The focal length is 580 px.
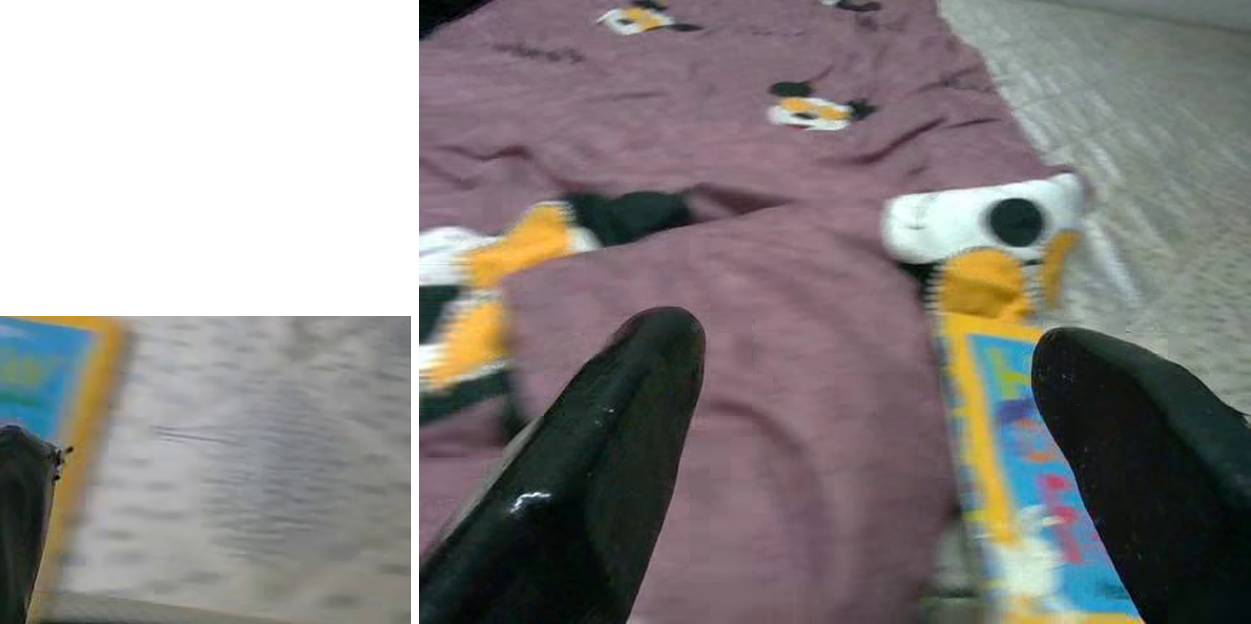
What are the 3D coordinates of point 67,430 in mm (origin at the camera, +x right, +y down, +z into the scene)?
(-64, -19, 267)

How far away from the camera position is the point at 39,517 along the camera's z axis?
0.094m

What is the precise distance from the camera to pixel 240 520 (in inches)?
9.86

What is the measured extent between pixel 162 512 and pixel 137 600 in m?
0.041

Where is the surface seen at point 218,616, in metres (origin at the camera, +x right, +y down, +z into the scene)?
(0.005, 0.056, 0.227)

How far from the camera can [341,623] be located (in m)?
0.226

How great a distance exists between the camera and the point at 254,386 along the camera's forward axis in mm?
298

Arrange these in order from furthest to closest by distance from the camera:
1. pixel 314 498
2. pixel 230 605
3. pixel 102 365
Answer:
pixel 102 365 → pixel 314 498 → pixel 230 605

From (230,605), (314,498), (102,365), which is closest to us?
(230,605)

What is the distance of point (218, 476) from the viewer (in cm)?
26.3

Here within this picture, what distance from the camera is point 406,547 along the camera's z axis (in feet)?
0.807

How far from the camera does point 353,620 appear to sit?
0.227 meters

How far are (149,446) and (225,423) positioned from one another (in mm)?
40

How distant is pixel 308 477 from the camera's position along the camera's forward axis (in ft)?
0.870

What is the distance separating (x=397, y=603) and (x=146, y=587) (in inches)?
3.92

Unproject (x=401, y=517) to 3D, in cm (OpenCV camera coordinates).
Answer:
(8.6, 2.1, 25.4)

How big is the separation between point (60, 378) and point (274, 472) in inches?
4.59

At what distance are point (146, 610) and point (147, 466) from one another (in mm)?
68

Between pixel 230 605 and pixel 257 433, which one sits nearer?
pixel 230 605

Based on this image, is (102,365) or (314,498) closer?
(314,498)

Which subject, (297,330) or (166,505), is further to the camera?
(297,330)

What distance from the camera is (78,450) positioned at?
262 mm

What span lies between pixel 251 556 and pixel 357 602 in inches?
1.78
